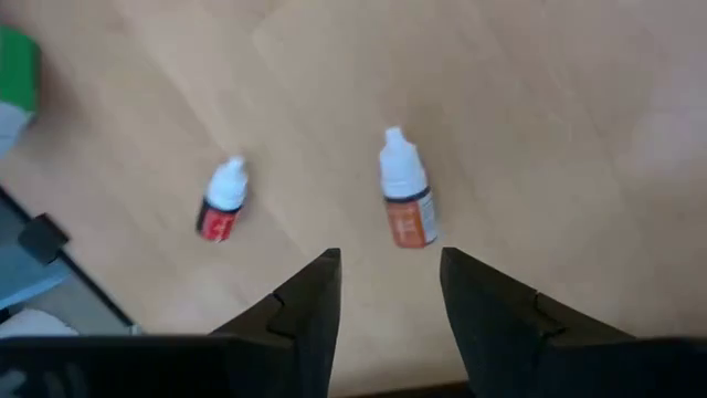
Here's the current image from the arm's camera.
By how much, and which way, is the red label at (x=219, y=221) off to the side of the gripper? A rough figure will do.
8 centimetres to the left

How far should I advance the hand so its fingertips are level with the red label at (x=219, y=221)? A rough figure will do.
7 centimetres

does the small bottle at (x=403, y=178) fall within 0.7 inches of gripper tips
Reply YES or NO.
NO

